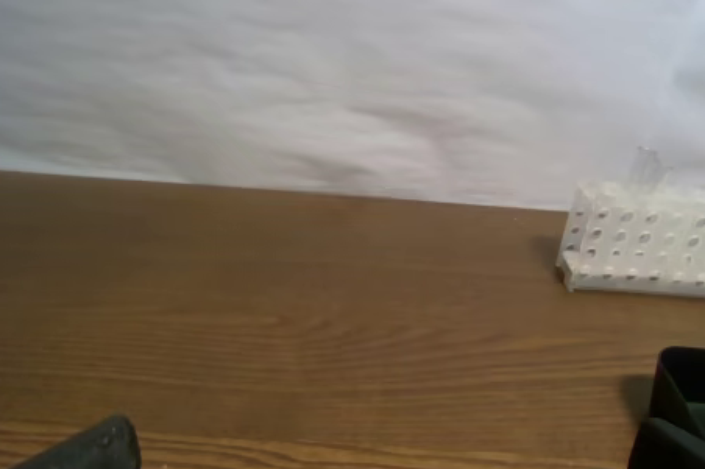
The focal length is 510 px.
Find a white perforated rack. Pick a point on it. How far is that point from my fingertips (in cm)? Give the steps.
Where the fingertips would meet: at (382, 450), depth: about 9.6 cm
White perforated rack: at (669, 240), depth: about 45.1 cm
Ahead = object depth - fingertip depth = 45.1 - 9.6 = 35.5 cm
Right of the fingertips: about 25.9 cm
Down from the fingertips: about -5.6 cm
Total distance = sqrt(ahead^2 + right^2 + down^2) = sqrt(35.5^2 + 25.9^2 + (-5.6)^2) = 44.3 cm
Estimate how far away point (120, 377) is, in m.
0.349
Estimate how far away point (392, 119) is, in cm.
59.5
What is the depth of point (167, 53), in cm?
56.5
